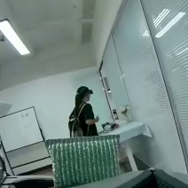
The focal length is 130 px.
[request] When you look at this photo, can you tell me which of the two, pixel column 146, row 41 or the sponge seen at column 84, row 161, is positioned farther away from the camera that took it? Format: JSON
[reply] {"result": "pixel column 146, row 41"}
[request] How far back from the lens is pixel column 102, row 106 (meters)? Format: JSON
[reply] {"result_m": 3.70}
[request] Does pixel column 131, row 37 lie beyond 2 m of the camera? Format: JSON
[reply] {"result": false}
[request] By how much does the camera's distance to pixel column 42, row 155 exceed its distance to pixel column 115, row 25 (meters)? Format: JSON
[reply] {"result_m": 1.51}
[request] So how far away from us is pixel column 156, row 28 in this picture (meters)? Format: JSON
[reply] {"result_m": 0.97}
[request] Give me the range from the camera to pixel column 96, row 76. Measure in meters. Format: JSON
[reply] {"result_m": 3.86}
